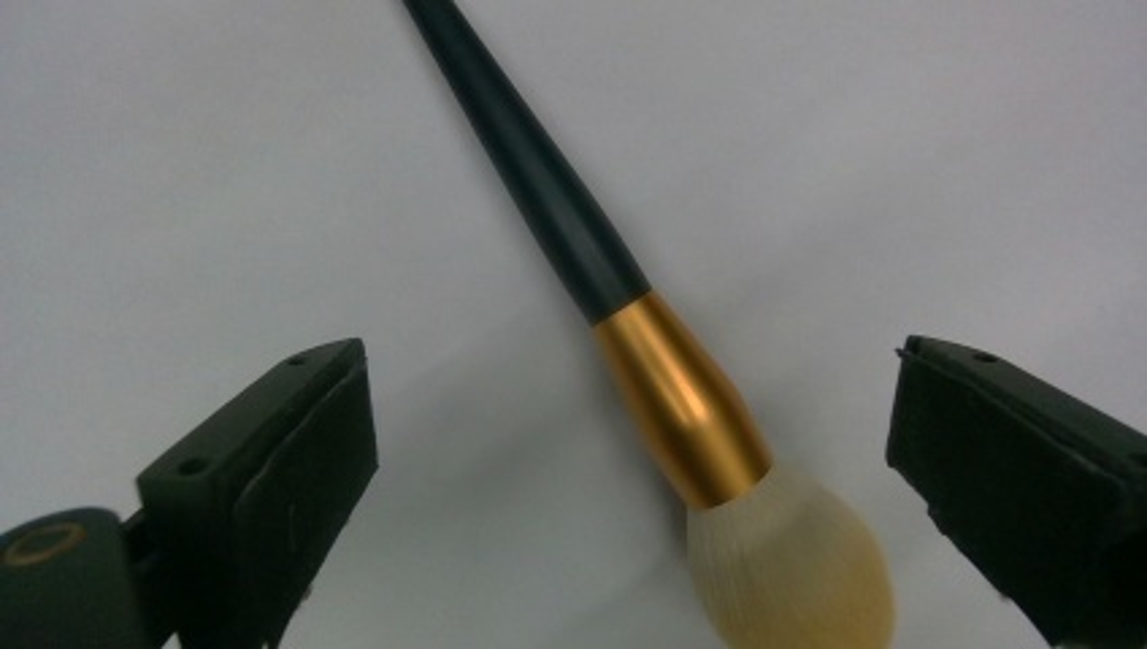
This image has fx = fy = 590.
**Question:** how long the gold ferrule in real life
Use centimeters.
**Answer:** 4.7

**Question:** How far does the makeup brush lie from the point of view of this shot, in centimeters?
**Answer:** 11.9

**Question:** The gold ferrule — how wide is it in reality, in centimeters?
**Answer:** 2.2

